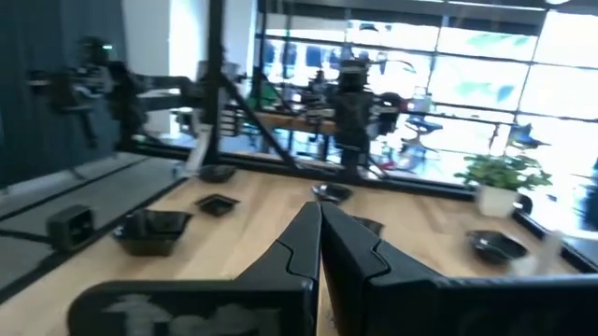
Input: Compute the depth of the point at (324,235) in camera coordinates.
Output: 3.5 inches
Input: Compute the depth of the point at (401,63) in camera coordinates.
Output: 169.9 inches
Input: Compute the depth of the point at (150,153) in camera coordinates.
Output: 32.9 inches
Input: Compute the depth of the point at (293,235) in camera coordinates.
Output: 3.1 inches
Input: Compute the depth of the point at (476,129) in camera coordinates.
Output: 165.0 inches
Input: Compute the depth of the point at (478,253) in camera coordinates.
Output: 19.2 inches
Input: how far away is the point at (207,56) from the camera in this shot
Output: 28.9 inches
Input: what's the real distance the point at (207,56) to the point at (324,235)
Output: 29.2 inches
